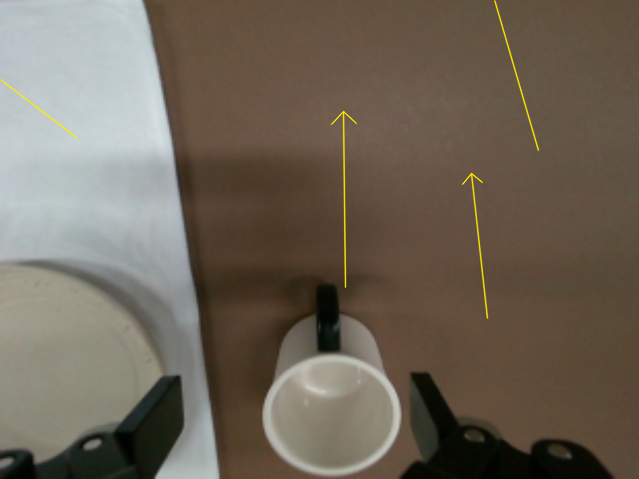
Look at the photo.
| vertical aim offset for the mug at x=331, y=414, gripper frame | down by 114 mm |
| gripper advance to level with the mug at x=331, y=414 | 164 mm |
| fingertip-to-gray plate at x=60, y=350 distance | 292 mm |
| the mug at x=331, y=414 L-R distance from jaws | right by 21 mm |
